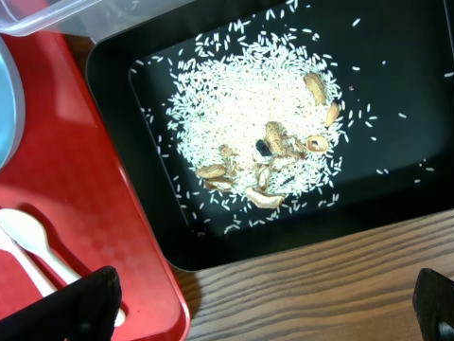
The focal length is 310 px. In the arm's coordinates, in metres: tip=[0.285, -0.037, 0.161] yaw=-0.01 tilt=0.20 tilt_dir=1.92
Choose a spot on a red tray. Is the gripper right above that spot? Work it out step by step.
Red tray: at (62, 181)
Going straight down, the gripper lands at: (281, 165)
Error right in the image ~ -0.204 m
Error up in the image ~ -0.022 m
Image right, in the arm's axes = (cos(yaw), sin(yaw)) = (cos(-0.01), sin(-0.01)) = (1.000, -0.010)
Image up, in the arm's axes = (-sin(yaw), cos(yaw)) = (0.010, 1.000)
Move = error right * image right + error up * image up = -0.204 * (1.000, -0.010) + (-0.022) * (0.010, 1.000) = (-0.204, -0.020) m
Target = tip + move = (0.285, -0.037) + (-0.204, -0.020) = (0.081, -0.057) m
Length of the move = sqrt((-0.204)**2 + (-0.020)**2) = 0.205 m
Lined up (within 0.02 m)? 0.205 >= 0.02, so no
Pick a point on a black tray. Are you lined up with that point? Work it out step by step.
Black tray: at (453, 137)
Going straight down, the gripper lands at: (281, 165)
Error right in the image ~ 0.135 m
Error up in the image ~ 0.026 m
Image right, in the arm's axes = (cos(yaw), sin(yaw)) = (cos(-0.01), sin(-0.01)) = (1.000, -0.010)
Image up, in the arm's axes = (-sin(yaw), cos(yaw)) = (0.010, 1.000)
Move = error right * image right + error up * image up = 0.135 * (1.000, -0.010) + 0.026 * (0.010, 1.000) = (0.135, 0.025) m
Target = tip + move = (0.285, -0.037) + (0.135, 0.025) = (0.420, -0.012) m
Length of the move = sqrt(0.135**2 + 0.025**2) = 0.137 m
Lined up (within 0.02 m)? 0.137 >= 0.02, so no
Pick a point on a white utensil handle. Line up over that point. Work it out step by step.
White utensil handle: at (43, 284)
Going straight down, the gripper lands at: (281, 165)
Error right in the image ~ -0.239 m
Error up in the image ~ -0.131 m
Image right, in the arm's axes = (cos(yaw), sin(yaw)) = (cos(-0.01), sin(-0.01)) = (1.000, -0.010)
Image up, in the arm's axes = (-sin(yaw), cos(yaw)) = (0.010, 1.000)
Move = error right * image right + error up * image up = -0.239 * (1.000, -0.010) + (-0.131) * (0.010, 1.000) = (-0.240, -0.129) m
Target = tip + move = (0.285, -0.037) + (-0.240, -0.129) = (0.045, -0.166) m
Length of the move = sqrt((-0.240)**2 + (-0.129)**2) = 0.272 m
Lined up before the move (within 0.02 m)? 0.272 >= 0.02, so no
